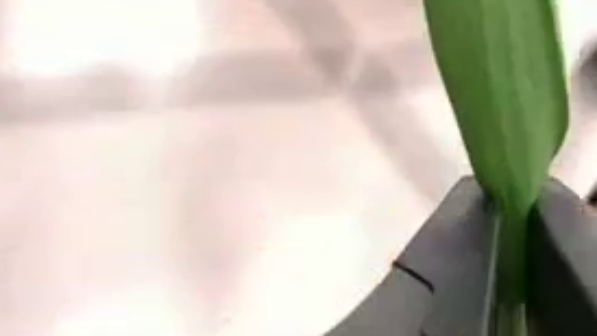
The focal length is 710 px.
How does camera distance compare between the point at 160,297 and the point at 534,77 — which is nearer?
the point at 534,77

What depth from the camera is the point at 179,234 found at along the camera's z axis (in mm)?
1712

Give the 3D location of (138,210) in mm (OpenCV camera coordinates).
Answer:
(-353, 91, 1733)

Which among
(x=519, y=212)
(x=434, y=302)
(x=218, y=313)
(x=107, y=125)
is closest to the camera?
(x=434, y=302)

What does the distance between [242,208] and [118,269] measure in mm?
326

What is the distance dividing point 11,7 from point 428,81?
4.220ft

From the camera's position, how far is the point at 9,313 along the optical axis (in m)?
1.489

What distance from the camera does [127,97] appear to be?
6.590 ft

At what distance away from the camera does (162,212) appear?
1743mm

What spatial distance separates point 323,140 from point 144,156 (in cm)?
48.8

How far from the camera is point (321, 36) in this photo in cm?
246.6

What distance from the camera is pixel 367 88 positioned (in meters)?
2.305

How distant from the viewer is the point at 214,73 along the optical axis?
2.179 metres

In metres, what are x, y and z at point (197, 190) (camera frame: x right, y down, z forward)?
(-0.236, 0.051, 1.817)

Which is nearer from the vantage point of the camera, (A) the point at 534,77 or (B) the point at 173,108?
(A) the point at 534,77

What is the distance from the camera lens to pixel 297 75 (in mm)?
2264

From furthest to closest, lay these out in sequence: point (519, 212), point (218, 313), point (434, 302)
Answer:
point (218, 313) → point (519, 212) → point (434, 302)

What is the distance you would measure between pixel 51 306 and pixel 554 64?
1.542 meters

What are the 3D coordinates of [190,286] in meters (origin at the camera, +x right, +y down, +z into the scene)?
(-0.218, 0.248, 1.615)

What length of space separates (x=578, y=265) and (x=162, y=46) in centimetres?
221.3

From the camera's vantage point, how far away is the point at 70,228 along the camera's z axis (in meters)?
1.660

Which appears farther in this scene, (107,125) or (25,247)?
(107,125)

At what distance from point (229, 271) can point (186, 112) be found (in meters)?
0.541
